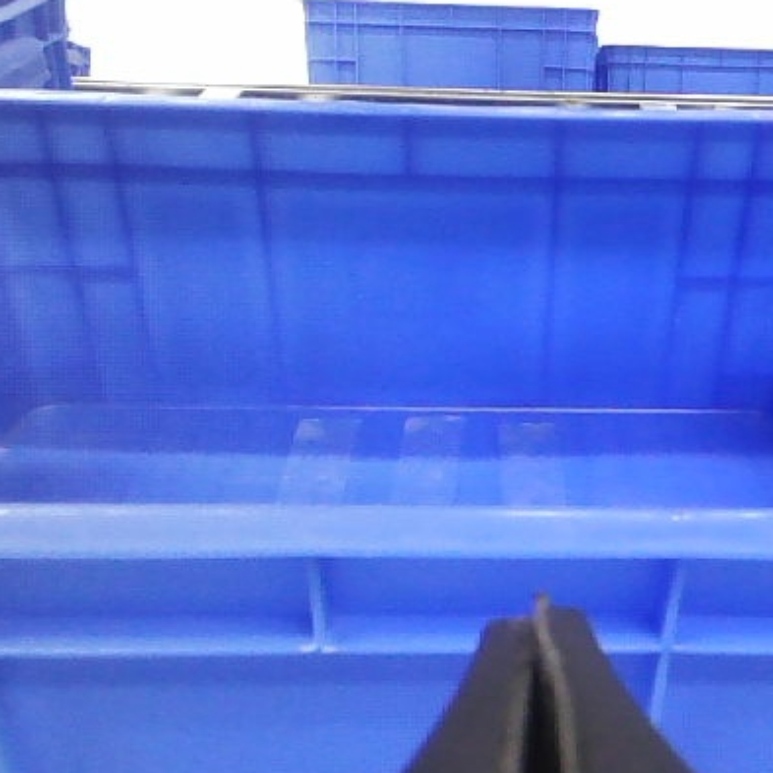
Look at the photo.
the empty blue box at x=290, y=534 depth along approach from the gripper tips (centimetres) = 5.8
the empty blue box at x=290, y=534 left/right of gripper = left
